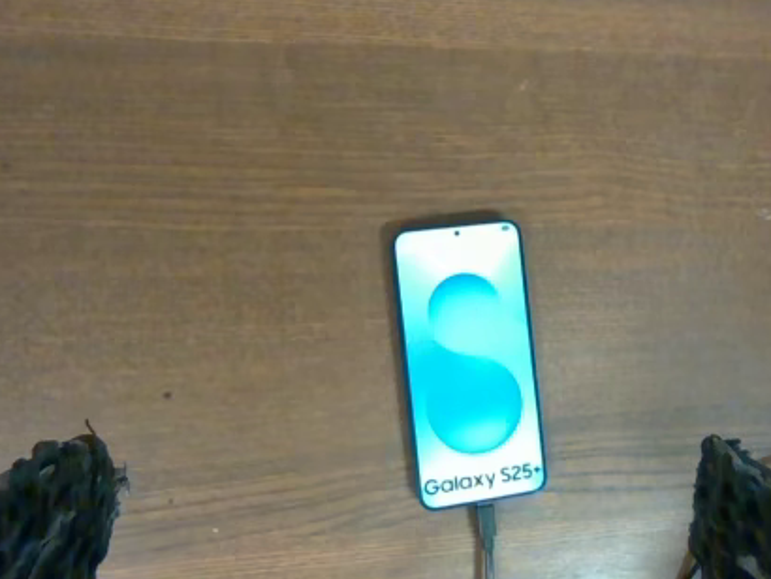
[request] Any idea how wide the phone is?
[reply] ~7.4 cm.
[request] Can u tell how long the phone is
[reply] ~15.7 cm.
[request] From this vantage point, how far off is the phone?
[reply] ~34.7 cm.
